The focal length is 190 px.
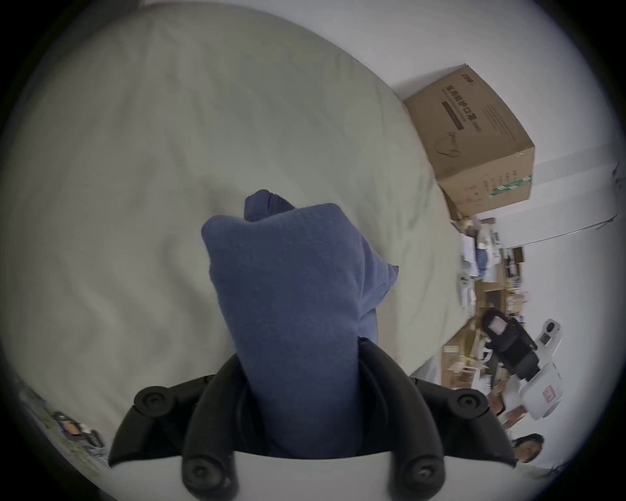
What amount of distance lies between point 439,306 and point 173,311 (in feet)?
1.838

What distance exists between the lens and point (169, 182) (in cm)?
13.5

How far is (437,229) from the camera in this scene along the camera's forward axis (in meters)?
0.493

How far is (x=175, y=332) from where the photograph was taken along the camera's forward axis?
12.0 cm

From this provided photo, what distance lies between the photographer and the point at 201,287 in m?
0.142

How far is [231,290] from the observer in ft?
0.225

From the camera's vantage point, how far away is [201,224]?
15.0 centimetres

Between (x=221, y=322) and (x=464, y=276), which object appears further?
(x=464, y=276)

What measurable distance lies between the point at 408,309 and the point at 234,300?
13.49 inches

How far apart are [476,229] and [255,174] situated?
4.400 ft

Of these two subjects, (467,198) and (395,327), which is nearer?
(395,327)

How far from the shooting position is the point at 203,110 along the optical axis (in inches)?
6.20

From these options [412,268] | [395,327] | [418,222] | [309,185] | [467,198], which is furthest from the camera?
[467,198]

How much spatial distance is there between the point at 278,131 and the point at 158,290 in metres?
0.233

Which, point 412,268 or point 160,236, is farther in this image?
point 412,268

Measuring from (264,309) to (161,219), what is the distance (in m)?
0.141

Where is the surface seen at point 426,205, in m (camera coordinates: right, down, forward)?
(0.333, -0.134, 0.471)

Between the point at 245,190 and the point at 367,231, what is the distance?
0.186m

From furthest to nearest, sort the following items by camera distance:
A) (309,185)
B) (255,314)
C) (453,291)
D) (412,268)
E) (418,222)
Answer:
(453,291) → (418,222) → (412,268) → (309,185) → (255,314)

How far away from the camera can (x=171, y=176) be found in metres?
0.136

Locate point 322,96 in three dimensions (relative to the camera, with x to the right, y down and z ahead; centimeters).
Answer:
(1.9, -31.7, 29.3)

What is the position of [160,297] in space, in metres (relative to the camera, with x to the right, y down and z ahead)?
(-0.129, 0.039, 0.119)

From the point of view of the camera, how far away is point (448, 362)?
3.102ft
